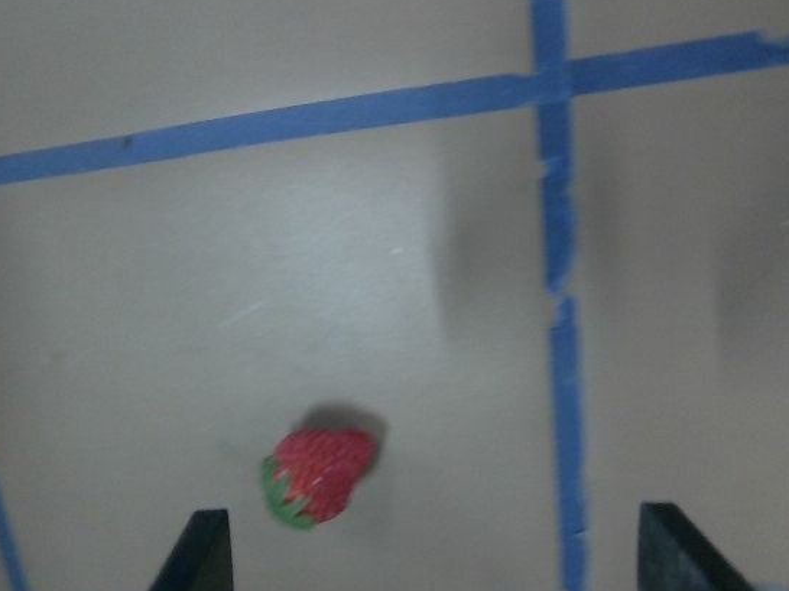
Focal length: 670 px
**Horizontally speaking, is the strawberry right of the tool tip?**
no

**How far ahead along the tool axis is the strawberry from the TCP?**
62 mm

